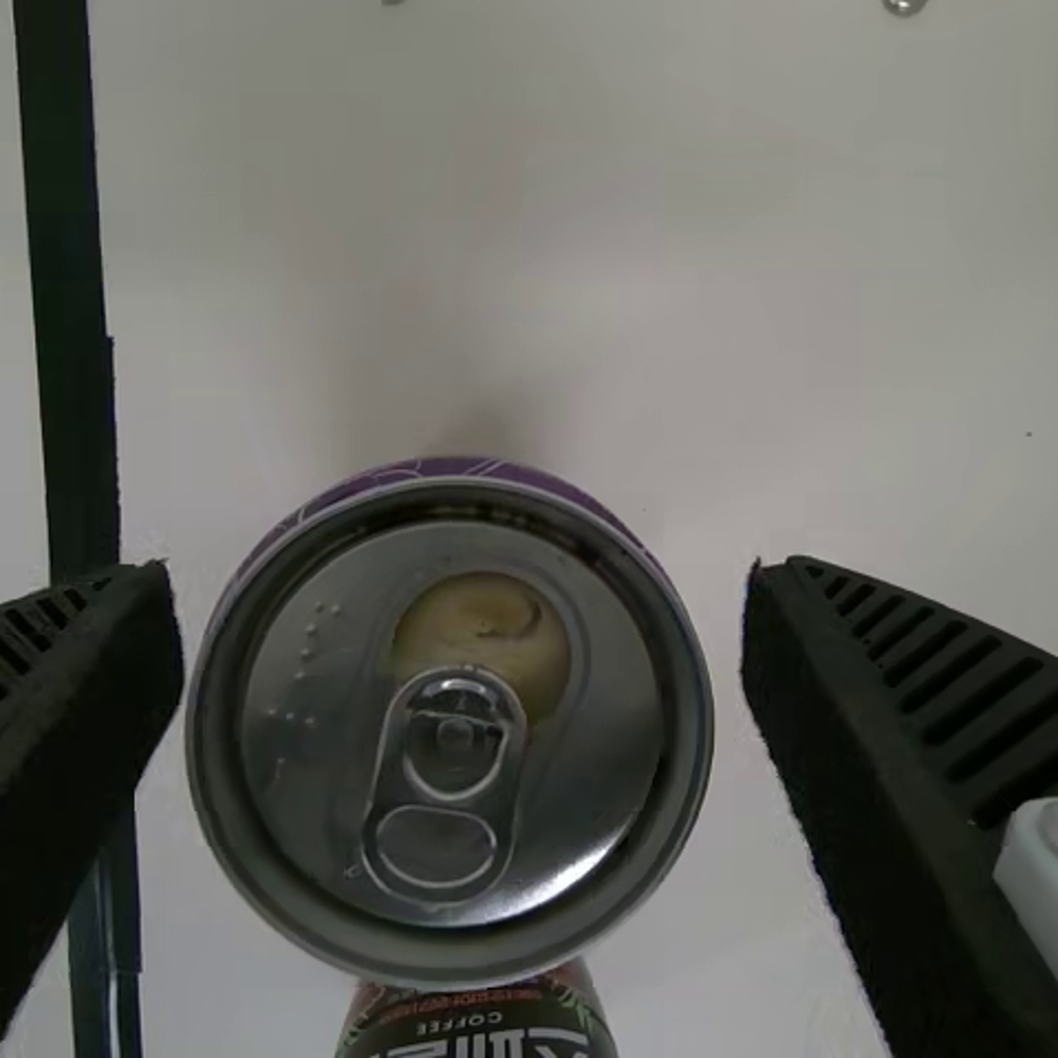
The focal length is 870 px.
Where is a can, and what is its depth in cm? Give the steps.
Location: (450, 721)
Edges: (234, 880), (659, 569)
Apparent span = sqrt((659 - 234)**2 + (880 - 569)**2) = 527 px
Actual span ~ 5.5 cm
Depth = focal length * actual span / apparent span = 870 * 5.5 / 527 = 9.1 cm
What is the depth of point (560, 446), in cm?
23.9
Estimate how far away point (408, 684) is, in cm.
8.9
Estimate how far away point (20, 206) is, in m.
0.223
